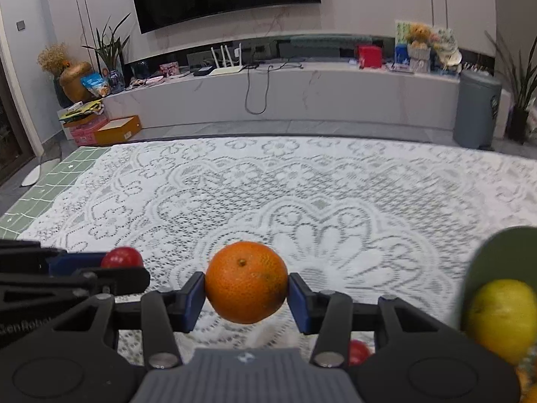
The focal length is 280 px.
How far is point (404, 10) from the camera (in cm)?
117.4
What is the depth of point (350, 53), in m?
1.51
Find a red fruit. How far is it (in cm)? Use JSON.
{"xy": [122, 256], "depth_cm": 17.0}
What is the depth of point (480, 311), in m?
0.13
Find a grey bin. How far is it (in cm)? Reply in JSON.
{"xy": [474, 82], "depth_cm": 94.7}
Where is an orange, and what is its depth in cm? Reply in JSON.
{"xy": [246, 277], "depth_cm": 12.6}
